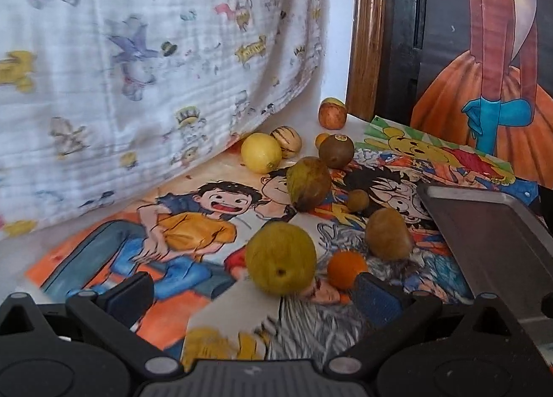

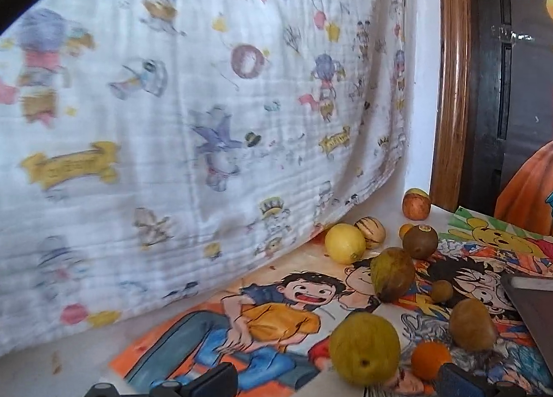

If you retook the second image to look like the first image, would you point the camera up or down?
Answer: down
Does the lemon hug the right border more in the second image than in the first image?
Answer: yes
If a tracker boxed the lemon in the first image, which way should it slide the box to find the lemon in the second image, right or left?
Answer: right
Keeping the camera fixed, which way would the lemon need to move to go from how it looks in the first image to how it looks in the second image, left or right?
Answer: right
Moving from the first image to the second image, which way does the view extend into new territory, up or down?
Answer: up
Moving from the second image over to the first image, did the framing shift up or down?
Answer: down
